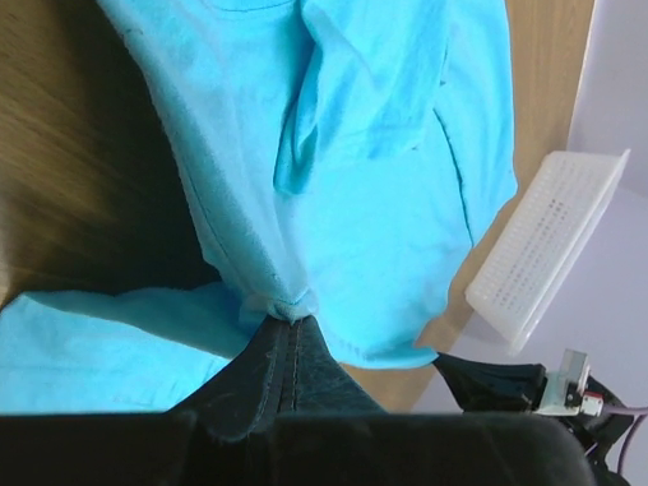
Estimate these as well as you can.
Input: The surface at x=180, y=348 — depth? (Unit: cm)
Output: 26.1 cm.
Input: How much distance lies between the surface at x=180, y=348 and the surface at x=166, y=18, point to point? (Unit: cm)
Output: 16.7 cm.
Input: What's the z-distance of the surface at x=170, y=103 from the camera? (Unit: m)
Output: 0.159 m.
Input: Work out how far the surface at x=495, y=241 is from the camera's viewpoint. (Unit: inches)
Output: 31.3 in.
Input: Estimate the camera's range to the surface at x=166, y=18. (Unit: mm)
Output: 154 mm.
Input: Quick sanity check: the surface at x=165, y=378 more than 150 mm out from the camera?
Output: Yes.
